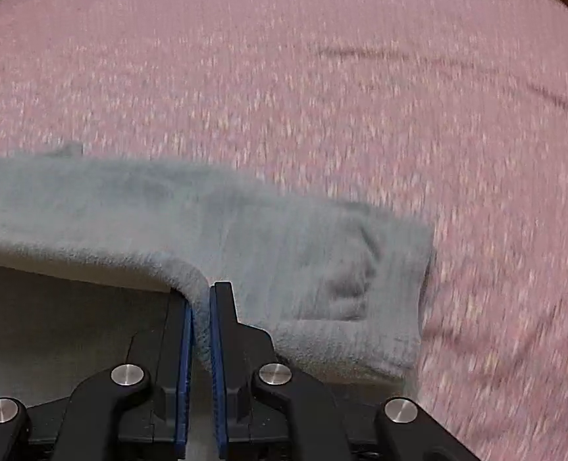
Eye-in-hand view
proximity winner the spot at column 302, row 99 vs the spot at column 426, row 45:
the spot at column 302, row 99
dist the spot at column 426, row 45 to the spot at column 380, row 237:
32.5 cm
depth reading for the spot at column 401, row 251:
20.7 cm
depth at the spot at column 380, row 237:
20.9 cm
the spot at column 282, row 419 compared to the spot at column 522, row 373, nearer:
the spot at column 282, row 419
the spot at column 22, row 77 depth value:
41.7 cm
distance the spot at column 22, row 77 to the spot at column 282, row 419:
53.3 cm
